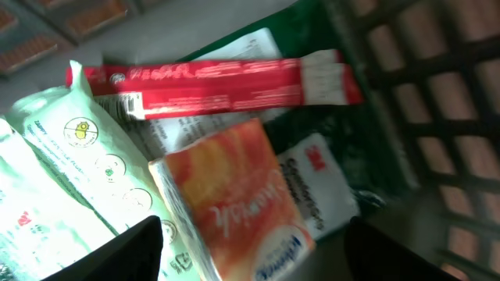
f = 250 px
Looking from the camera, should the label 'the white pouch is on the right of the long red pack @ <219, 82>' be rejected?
yes
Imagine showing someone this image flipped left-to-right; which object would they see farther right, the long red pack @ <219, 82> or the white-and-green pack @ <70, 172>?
the white-and-green pack
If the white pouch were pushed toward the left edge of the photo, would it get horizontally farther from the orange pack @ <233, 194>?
yes
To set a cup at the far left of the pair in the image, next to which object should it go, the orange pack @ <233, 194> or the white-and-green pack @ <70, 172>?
the white-and-green pack
